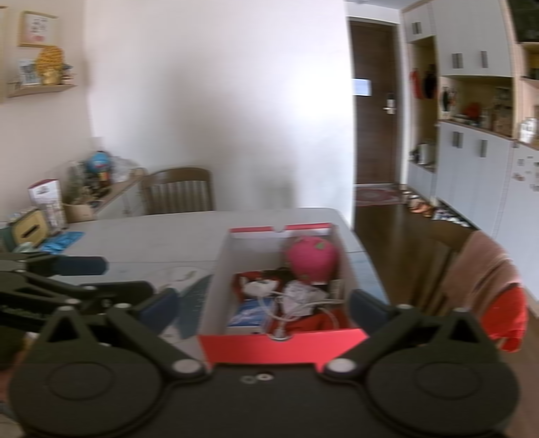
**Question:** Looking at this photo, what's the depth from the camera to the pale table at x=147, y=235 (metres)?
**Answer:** Approximately 0.767 m

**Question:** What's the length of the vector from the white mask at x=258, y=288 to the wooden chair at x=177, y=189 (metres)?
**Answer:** Approximately 1.236 m

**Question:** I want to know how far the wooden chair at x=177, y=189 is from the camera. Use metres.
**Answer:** Approximately 1.490 m

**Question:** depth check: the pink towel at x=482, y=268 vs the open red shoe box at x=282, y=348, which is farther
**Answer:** The pink towel

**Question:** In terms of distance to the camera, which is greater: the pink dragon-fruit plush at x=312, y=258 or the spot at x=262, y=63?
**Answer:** The spot at x=262, y=63

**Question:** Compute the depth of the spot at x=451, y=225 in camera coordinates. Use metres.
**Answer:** Approximately 0.628 m

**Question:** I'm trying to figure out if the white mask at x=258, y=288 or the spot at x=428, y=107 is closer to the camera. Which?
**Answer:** The white mask at x=258, y=288

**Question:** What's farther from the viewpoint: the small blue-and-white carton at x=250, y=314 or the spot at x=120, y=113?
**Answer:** The spot at x=120, y=113

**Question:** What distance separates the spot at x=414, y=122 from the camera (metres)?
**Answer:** Approximately 2.608 m

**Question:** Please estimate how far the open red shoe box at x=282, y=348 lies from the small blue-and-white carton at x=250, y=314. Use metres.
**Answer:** Approximately 0.089 m

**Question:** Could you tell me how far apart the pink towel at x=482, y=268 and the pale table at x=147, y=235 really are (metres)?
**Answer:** Approximately 0.957 m

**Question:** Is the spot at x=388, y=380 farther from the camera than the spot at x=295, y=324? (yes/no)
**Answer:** No

